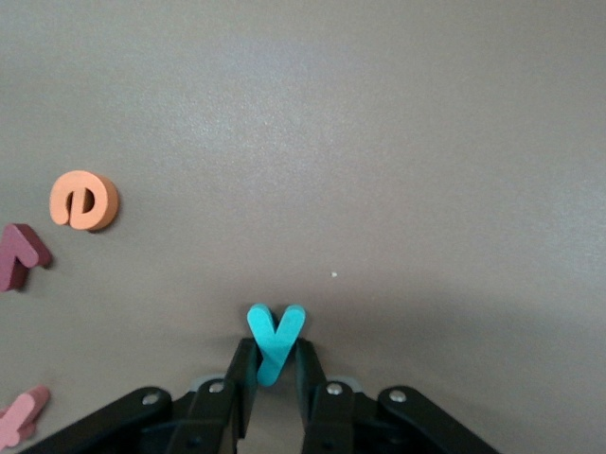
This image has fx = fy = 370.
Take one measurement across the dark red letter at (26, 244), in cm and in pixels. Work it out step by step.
Real span: about 2.6 cm
Edge pixels: (26, 224), (26, 280)
Span in pixels = 280 - 224 = 56 px
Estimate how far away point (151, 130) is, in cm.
15.9
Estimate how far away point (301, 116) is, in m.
0.155
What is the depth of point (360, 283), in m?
0.155
